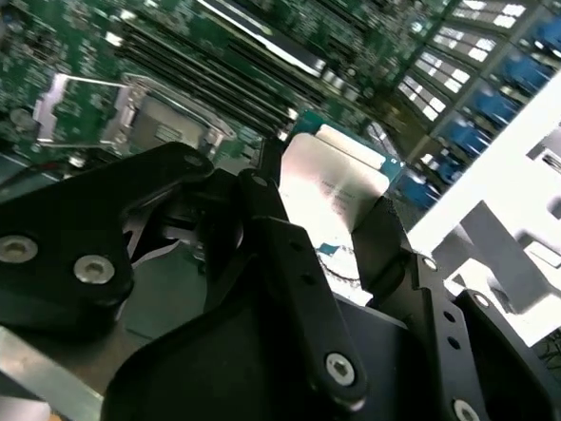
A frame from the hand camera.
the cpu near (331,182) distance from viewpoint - 14.6 cm
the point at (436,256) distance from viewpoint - 40.3 cm
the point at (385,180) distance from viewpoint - 14.9 cm
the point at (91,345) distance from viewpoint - 6.4 cm
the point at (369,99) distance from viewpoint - 31.0 cm
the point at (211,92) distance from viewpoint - 31.0 cm
